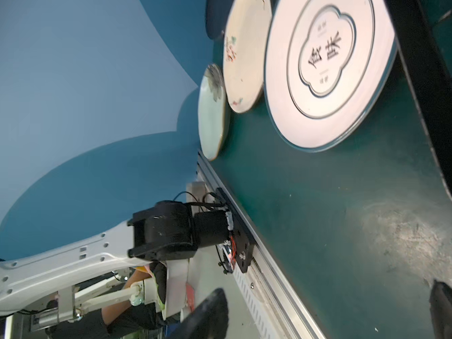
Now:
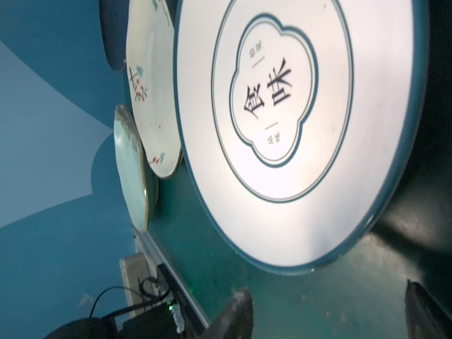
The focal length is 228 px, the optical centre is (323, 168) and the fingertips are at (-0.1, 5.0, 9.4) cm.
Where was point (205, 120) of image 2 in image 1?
[280, 71]
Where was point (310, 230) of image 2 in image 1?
[336, 129]
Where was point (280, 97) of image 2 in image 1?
[332, 54]
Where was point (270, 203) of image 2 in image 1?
[315, 119]
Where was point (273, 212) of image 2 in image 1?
[316, 124]
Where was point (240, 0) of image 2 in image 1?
out of view
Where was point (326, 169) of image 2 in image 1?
[351, 94]
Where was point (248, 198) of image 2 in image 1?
[301, 118]
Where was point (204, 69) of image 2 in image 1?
[286, 37]
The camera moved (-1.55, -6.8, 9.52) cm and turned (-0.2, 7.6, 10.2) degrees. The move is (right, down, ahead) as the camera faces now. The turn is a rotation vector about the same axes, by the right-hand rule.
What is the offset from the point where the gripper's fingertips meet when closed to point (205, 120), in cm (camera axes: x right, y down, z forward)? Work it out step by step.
In image 1: (280, 71)
Lens distortion: small, but non-square pixels can throw off triangulation
Depth ≈ 18.8 cm
Right of the camera ≈ -9.7 cm
Down from the camera ≈ -3.7 cm
Offset = (right, down, depth) - fingertips = (-9.7, -3.7, 18.8) - (-0.1, 5.0, 9.4) = (-9.6, -8.7, 9.4) cm
If I closed now, would that point be between the fingertips? no
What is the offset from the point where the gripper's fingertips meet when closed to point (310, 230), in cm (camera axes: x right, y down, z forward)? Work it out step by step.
In image 1: (336, 129)
Lens distortion: small, but non-square pixels can throw off triangulation
Depth ≈ 12.7 cm
Right of the camera ≈ -0.7 cm
Down from the camera ≈ 3.2 cm
Offset = (right, down, depth) - fingertips = (-0.7, 3.2, 12.7) - (-0.1, 5.0, 9.4) = (-0.6, -1.8, 3.3) cm
If I closed now, would that point be between the fingertips? no
